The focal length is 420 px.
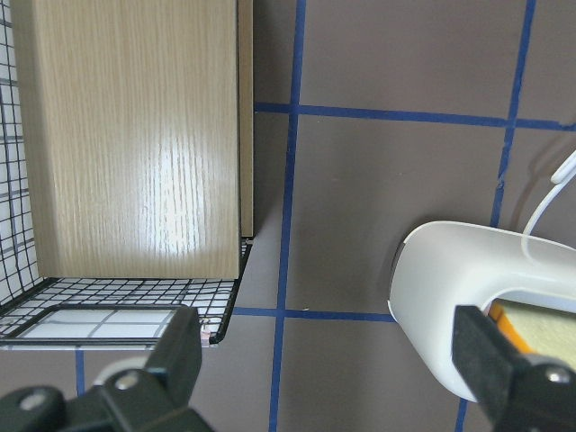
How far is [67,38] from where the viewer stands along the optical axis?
0.34m

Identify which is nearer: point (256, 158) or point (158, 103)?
point (158, 103)

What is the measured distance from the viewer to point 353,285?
0.49 m

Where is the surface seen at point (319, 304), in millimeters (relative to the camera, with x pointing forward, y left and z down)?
(491, -35, 102)

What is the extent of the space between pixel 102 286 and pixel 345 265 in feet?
0.85

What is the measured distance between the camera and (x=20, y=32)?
1.129 feet

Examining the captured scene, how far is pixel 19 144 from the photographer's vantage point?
1.235ft

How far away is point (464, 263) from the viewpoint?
0.35m

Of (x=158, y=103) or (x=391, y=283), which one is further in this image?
(x=391, y=283)

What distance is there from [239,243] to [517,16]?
38.8 centimetres

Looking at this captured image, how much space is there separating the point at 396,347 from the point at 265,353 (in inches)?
6.21

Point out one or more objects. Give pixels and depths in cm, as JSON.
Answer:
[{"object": "toaster", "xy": [450, 280], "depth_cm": 35.0}]

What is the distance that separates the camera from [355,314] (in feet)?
1.62

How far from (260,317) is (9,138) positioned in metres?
0.31

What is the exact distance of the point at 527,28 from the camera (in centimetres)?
45.6

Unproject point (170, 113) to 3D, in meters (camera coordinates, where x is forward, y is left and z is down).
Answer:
(0.359, 0.103, -0.089)

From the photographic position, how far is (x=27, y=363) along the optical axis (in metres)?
0.49

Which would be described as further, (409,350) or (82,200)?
(409,350)
